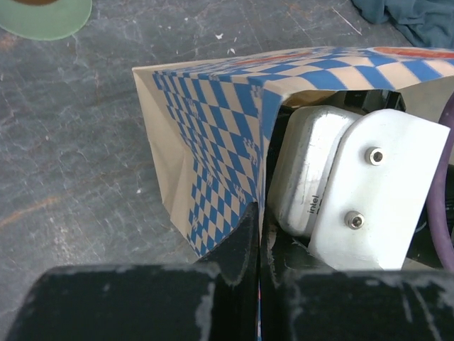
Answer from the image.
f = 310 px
Operator: how far left-right is the paper bag near (229, 94) relative to the hand
A rough figure will do.
Robot: Looks like 1cm left.
Operator: Determine if the end effector, advanced 0.8cm along its pointing direction, would still be short of the paper bag near (229, 94).
Robot: Yep.
